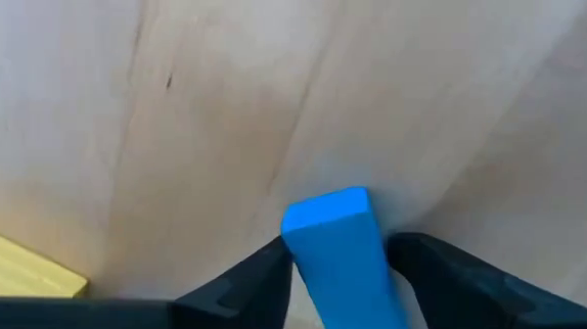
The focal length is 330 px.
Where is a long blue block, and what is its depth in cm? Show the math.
Location: (329, 228)
Edges: (310, 298), (389, 274)
Span in pixels = √((389 − 310)² + (298 − 274)²) = 83 px
Physical span ≈ 2.3 cm
Distance from the camera = focal length × physical span ÷ span in pixels = 330 × 2.3 ÷ 83 = 9.1 cm
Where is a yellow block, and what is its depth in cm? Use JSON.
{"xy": [17, 274], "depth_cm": 12.2}
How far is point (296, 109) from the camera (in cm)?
8.7
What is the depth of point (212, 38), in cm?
8.1
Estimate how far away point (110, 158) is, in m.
0.10
